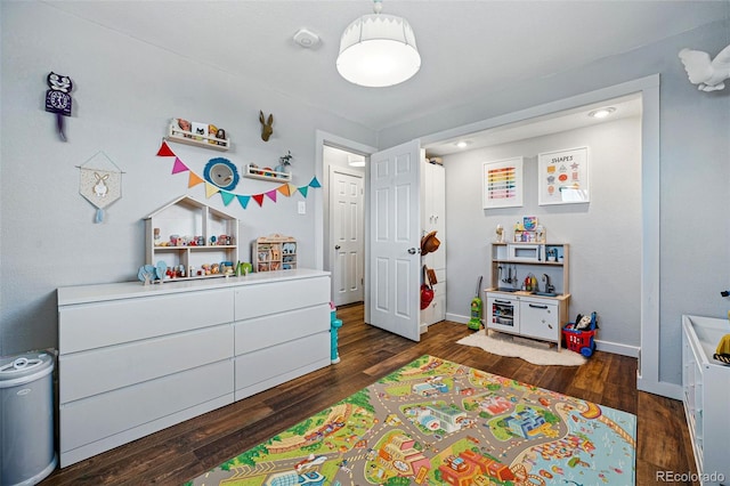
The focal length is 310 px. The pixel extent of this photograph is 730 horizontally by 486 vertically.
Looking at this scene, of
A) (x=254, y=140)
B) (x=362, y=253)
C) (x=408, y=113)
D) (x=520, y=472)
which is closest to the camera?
(x=520, y=472)

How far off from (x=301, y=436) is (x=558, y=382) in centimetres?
204

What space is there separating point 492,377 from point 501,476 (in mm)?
1144

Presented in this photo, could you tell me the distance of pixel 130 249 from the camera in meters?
2.20

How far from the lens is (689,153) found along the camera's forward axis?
7.10 ft

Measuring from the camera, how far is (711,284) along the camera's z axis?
2105mm

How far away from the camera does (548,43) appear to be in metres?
2.30

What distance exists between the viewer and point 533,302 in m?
3.33

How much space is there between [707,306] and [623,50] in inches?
77.0

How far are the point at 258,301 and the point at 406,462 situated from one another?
144cm

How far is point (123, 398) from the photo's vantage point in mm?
1764

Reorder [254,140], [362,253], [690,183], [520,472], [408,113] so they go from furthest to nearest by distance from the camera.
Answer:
[362,253], [408,113], [254,140], [690,183], [520,472]

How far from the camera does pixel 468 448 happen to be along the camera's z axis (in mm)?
1715

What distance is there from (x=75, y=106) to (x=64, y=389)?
1.72m

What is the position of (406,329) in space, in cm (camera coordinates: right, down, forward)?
(48, 100, 358)

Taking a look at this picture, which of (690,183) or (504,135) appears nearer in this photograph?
(690,183)

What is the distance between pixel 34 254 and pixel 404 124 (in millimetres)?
3543

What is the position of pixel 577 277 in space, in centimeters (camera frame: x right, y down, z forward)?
(239, 39, 348)

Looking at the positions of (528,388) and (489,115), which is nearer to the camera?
(528,388)

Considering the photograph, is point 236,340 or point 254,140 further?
point 254,140

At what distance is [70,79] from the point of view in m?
1.97

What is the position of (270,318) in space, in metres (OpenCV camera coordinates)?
(-0.74, 0.59, 2.42)

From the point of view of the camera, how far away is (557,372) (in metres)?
2.68
